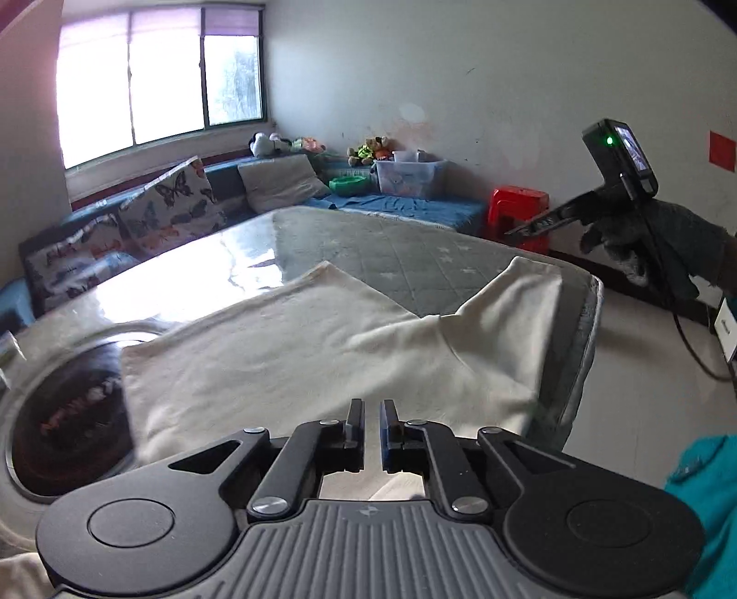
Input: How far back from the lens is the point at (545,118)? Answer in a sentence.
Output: The range from the camera to the point at (545,118) is 154 centimeters.
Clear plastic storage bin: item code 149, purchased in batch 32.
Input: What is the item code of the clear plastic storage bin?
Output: The item code of the clear plastic storage bin is 149.
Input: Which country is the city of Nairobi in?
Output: Nairobi is in Kenya.
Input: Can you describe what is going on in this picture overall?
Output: A dark gripper points toward a cream piece of clothing spread on a grey surface with a quilted pattern. Behind it are a blue sofa with patterned cushions, some soft toys and a bright window. On the right, a gloved hand holds a device with a small screen and a green light.
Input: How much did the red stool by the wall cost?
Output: Can't tell from the photo.
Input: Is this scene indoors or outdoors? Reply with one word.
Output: Indoors
